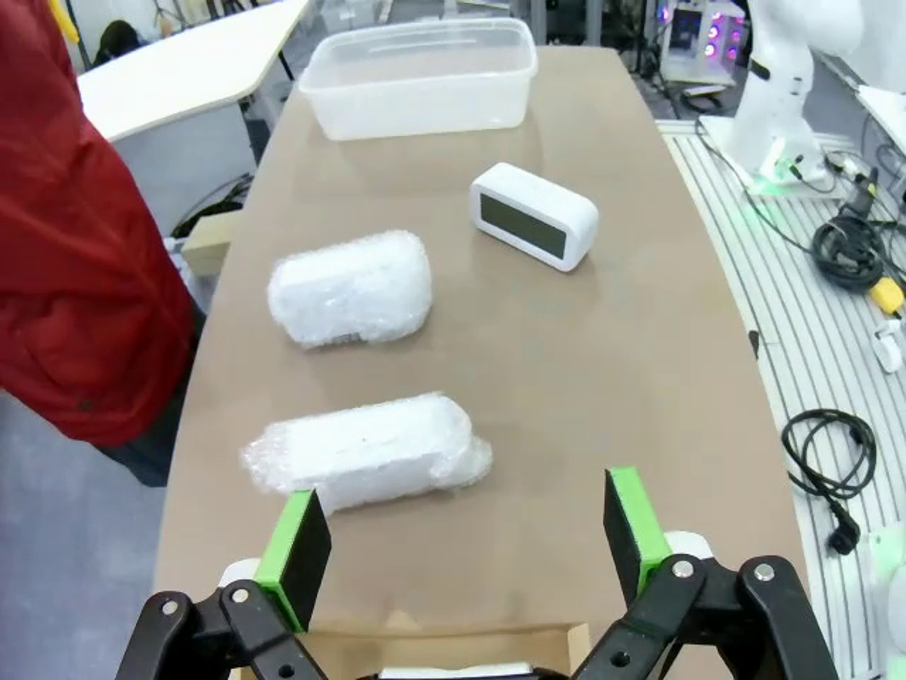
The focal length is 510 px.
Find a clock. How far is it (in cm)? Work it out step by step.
Position in the image: (527, 211)
Edge pixels: (473, 184), (591, 243)
Apparent span = sqrt((591 - 473)^2 + (243 - 184)^2) = 132 px
Real span ≈ 14.0 cm
Depth = focal length * real span / apparent span = 510 * 14.0 / 132 = 54.1 cm
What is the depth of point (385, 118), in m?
0.66
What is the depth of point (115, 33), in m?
2.86
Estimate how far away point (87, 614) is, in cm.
118.5
